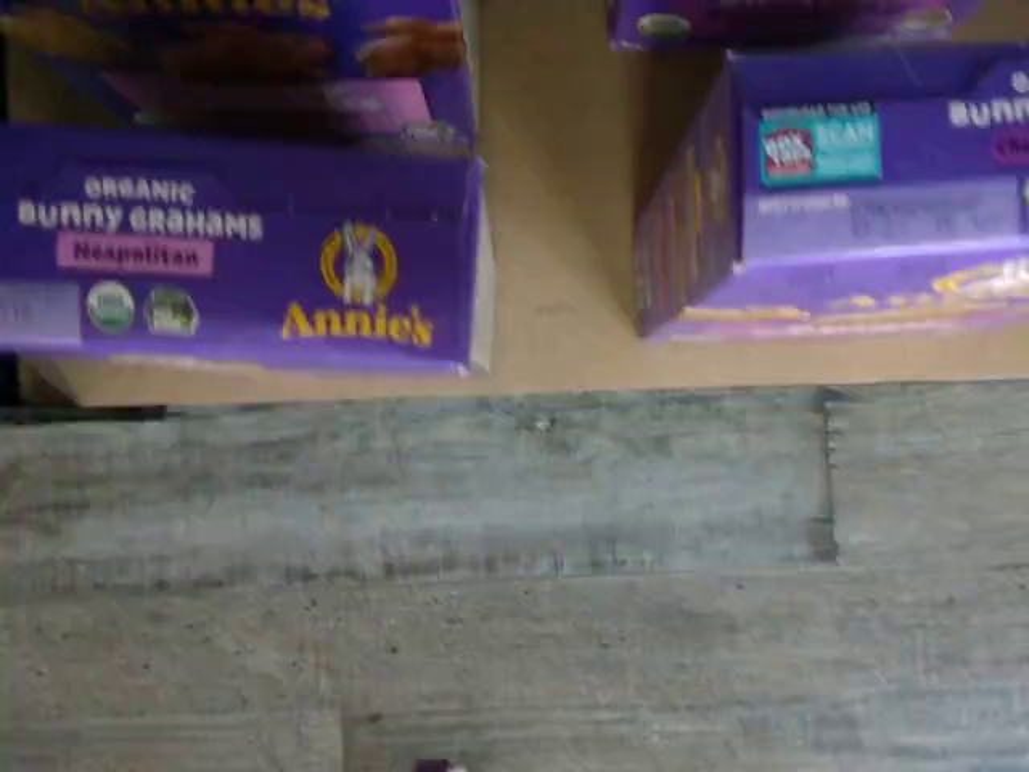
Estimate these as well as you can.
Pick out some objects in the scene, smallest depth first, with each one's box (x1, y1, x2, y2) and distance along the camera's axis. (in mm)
1. purple cracker box: [0, 125, 492, 375]; 199 mm
2. purple cracker box: [635, 43, 1029, 339]; 201 mm
3. purple cracker box: [0, 0, 476, 146]; 306 mm

